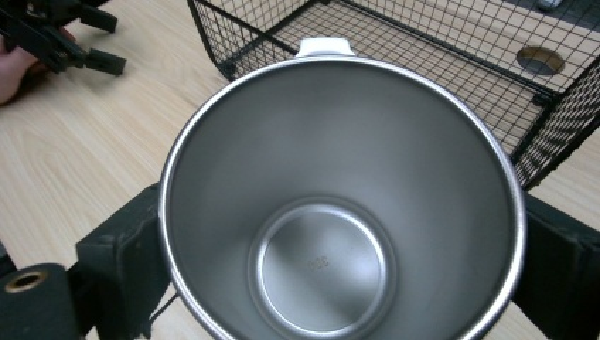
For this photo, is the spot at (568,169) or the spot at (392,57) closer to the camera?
the spot at (568,169)
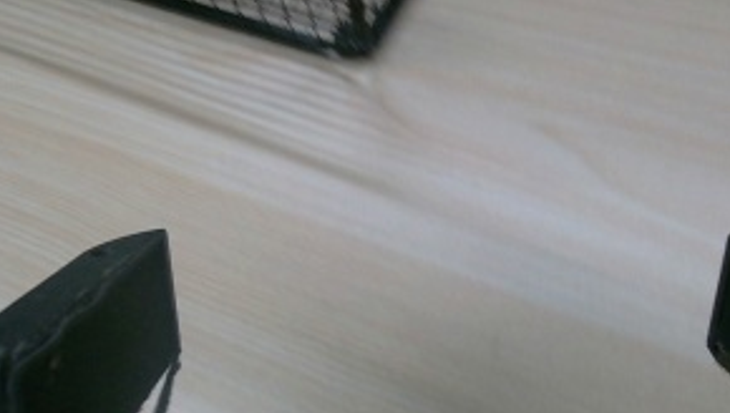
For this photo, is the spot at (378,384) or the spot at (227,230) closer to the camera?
the spot at (378,384)
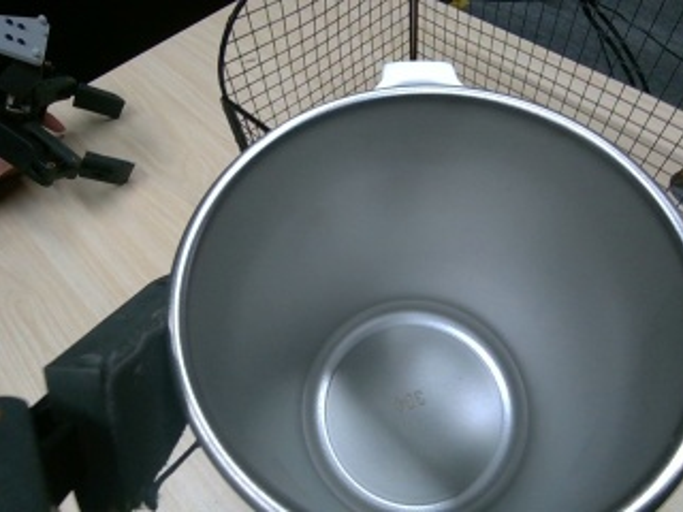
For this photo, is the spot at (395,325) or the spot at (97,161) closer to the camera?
the spot at (395,325)
